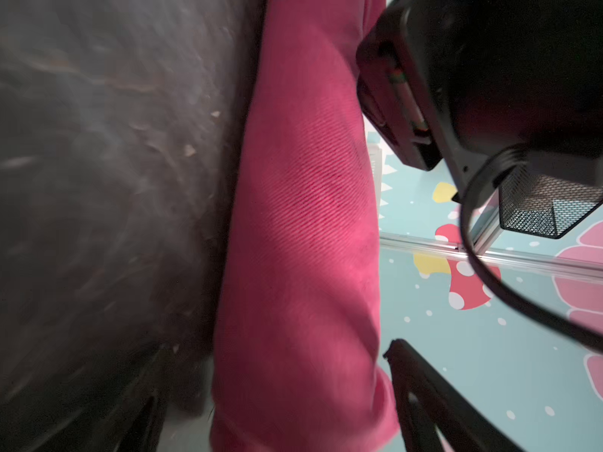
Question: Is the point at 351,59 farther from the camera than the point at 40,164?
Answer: Yes.

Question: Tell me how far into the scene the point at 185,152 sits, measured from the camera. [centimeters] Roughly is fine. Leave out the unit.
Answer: 9

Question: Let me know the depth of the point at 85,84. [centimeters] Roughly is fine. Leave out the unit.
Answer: 6

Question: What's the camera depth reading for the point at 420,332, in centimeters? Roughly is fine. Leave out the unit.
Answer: 72

